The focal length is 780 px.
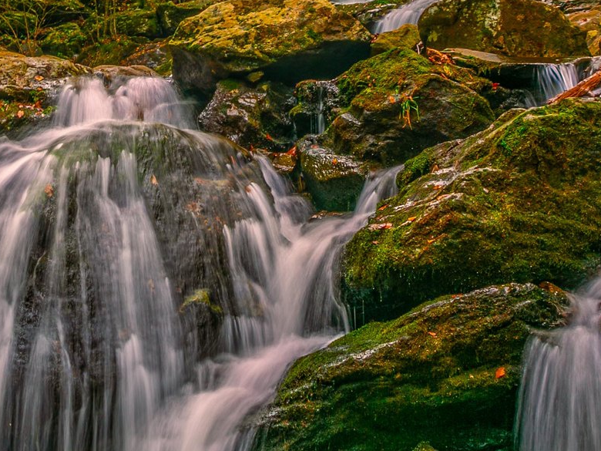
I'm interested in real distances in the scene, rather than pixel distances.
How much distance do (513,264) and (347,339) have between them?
1.21m

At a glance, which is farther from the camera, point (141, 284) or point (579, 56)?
point (579, 56)

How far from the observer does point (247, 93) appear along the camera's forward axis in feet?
29.2

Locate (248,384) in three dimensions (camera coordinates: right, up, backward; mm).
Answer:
(-386, -1097, -5446)

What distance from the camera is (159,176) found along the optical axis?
6573mm

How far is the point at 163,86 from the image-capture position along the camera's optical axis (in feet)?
31.9

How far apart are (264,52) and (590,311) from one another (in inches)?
197

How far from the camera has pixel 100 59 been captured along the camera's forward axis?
12495mm

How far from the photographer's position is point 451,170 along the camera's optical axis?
593cm

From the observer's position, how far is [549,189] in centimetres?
578

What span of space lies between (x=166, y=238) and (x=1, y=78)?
353cm

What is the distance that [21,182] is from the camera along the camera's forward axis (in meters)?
6.33

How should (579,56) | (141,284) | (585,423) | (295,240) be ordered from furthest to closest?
(579,56)
(295,240)
(141,284)
(585,423)

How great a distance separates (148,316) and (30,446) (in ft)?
4.24

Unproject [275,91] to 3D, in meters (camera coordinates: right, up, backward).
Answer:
(-0.33, 1.54, -8.99)

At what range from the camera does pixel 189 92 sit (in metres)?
9.51

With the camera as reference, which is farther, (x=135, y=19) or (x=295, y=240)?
(x=135, y=19)

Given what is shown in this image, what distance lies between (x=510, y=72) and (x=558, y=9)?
1.54 metres

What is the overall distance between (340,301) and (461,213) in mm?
1223

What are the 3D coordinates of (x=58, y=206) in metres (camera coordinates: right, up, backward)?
(-1.95, 0.16, -6.02)

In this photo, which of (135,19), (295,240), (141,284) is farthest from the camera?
(135,19)

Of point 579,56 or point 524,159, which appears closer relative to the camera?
point 524,159

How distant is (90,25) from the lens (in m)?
13.5
